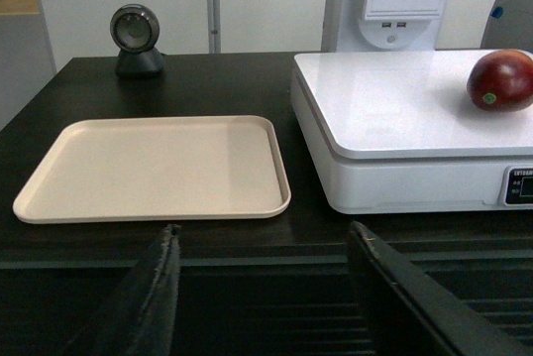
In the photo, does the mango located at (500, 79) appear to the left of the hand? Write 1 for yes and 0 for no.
0
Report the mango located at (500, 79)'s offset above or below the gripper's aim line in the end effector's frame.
Down 7.4 cm.
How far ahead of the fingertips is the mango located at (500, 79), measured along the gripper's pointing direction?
29.1 cm.
